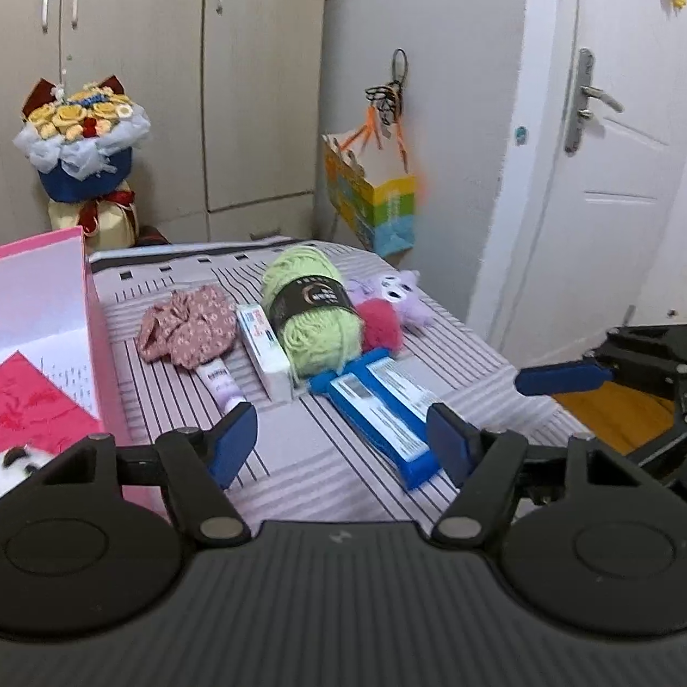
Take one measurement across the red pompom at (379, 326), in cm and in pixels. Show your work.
True size ≈ 4.9 cm
Opposite edges: (375, 298), (382, 347)
Size in the image = √((382 - 375)² + (347 - 298)²) = 49 px
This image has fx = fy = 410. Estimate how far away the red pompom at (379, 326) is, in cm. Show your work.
Distance = focal length · true size / size in the image = 410 · 4.9 / 49 = 41.0 cm
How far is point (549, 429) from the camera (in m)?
0.318
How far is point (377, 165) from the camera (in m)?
0.793
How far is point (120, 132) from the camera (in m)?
0.603
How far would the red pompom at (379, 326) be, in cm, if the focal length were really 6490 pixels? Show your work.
Distance = focal length · true size / size in the image = 6490 · 4.9 / 49 = 649.0 cm
